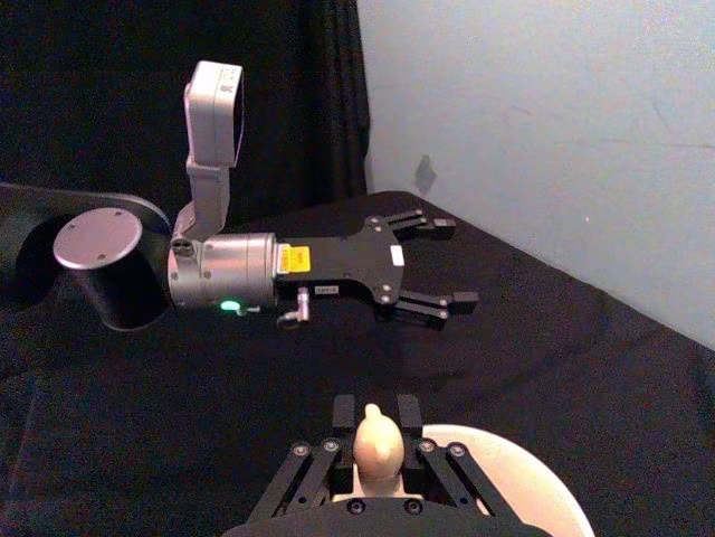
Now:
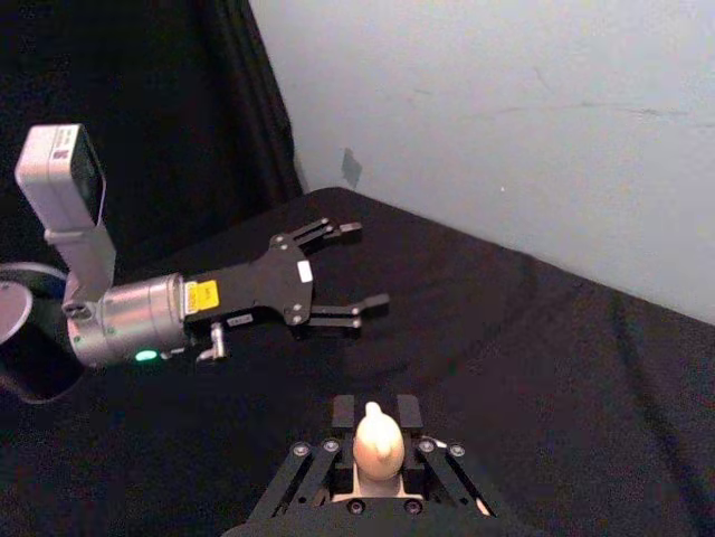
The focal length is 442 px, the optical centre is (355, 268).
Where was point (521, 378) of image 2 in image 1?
[586, 408]
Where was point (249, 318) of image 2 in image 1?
[335, 290]
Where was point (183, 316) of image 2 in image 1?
[275, 274]
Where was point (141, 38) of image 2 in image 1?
[249, 17]
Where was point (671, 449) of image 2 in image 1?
out of view
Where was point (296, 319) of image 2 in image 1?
[384, 299]
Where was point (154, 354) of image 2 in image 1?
[237, 306]
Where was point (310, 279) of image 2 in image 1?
[401, 263]
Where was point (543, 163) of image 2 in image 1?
[638, 200]
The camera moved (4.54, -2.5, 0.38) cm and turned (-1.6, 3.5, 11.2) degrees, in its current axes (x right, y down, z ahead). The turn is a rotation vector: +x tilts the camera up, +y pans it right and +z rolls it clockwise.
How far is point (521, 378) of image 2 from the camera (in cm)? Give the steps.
Match in image 1: (586, 408)
Lens distortion: small
Without the rotation = (586, 408) rotated by (1.6, -3.5, -11.2) degrees = (572, 348)
Disparity in x = 572 − 521 = 51 px
Pixels from centre = 572 − 355 = 217 px
Depth = (focal length × move right − pixels from centre × move ahead) / disparity = (442 × 4.54 − 217 × 0.38) / 51 = (2006.68 − 82.46) / 51 = 1924.22 / 51 = 37.7 cm
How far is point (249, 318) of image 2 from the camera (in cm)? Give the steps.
Match in image 1: (335, 290)
Lens distortion: small
Without the rotation = (335, 290) rotated by (1.6, -3.5, -11.2) degrees = (312, 284)
Disparity in x = 312 − 249 = 63 px
Pixels from centre = 312 − 355 = -43 px
Depth = (focal length × move right − pixels from centre × move ahead) / disparity = (442 × 4.54 − (-43) × 0.38) / 63 = (2006.68 − (-16.34)) / 63 = 2023.02 / 63 = 32.1 cm
